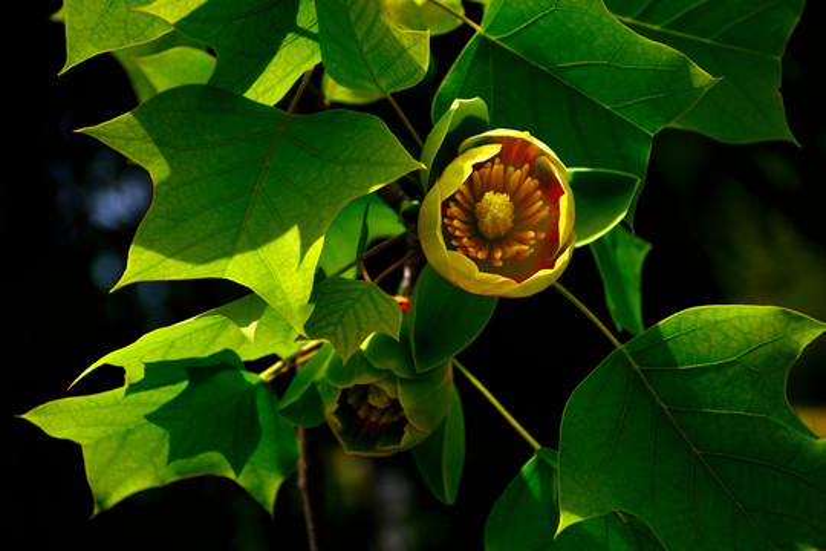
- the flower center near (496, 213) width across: 1.3 inches
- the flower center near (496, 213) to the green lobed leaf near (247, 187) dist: 3.2 inches
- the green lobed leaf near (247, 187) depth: 12.8 inches
